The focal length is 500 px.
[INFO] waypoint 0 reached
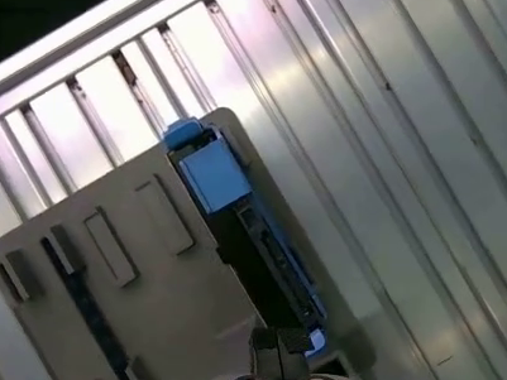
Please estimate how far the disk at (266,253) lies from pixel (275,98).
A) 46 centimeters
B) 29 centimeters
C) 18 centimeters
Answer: C)
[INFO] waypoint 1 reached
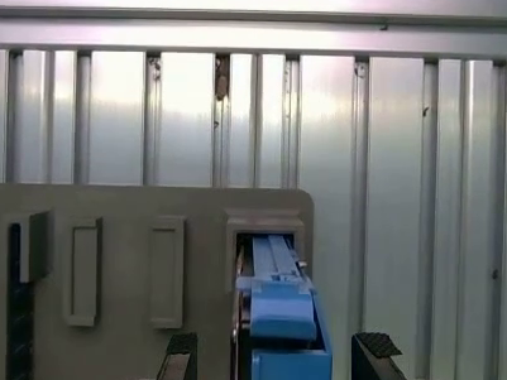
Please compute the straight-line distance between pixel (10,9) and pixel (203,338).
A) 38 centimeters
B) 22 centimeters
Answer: B)
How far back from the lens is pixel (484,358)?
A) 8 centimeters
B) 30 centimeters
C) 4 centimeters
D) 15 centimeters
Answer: B)
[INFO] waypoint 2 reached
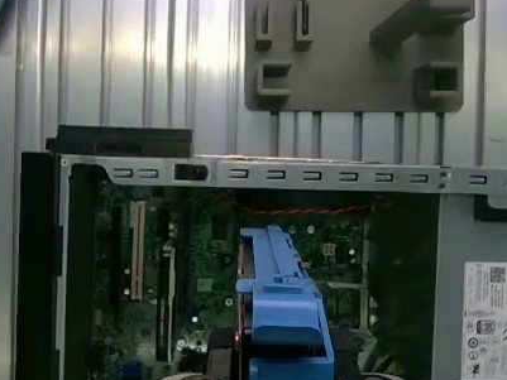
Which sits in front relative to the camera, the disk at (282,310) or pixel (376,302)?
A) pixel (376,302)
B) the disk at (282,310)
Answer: B)
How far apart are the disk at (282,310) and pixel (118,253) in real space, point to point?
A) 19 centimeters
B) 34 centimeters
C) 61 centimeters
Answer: B)
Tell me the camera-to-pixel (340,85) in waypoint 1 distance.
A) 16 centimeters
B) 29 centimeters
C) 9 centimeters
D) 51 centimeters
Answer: B)
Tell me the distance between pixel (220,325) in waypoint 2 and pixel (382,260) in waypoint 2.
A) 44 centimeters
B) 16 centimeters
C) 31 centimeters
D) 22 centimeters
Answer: B)
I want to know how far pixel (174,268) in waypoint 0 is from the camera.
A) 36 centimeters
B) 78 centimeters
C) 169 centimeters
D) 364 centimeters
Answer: A)
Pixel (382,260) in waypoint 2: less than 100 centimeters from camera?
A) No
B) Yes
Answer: B)
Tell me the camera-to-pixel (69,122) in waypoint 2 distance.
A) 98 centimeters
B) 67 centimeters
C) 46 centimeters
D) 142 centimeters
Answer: C)
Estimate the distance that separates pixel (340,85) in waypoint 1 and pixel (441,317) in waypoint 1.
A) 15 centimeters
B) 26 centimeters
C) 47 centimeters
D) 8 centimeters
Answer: A)
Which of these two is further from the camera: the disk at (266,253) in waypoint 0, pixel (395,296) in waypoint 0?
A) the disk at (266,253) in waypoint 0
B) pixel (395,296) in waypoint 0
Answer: B)
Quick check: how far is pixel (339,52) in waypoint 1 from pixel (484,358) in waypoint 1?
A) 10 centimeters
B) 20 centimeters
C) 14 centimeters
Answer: B)
